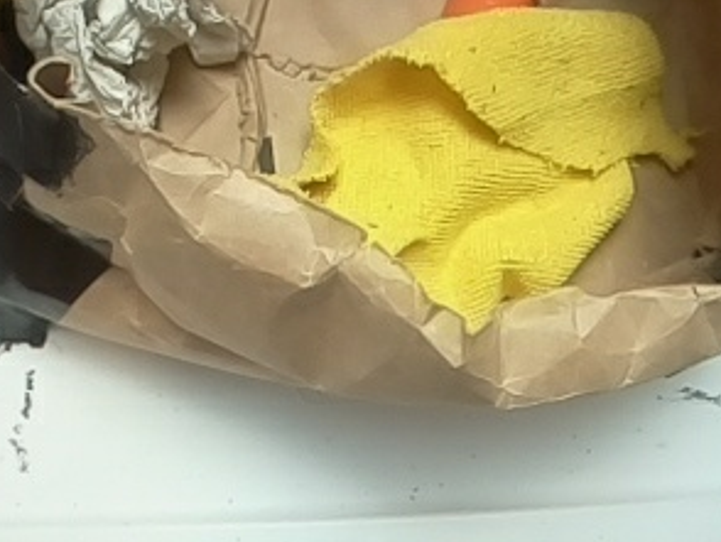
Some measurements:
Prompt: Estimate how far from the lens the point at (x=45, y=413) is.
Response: 26.6 centimeters.

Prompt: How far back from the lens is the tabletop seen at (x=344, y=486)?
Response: 26.9 centimeters.

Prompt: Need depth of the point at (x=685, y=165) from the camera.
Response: 30.2 centimeters.

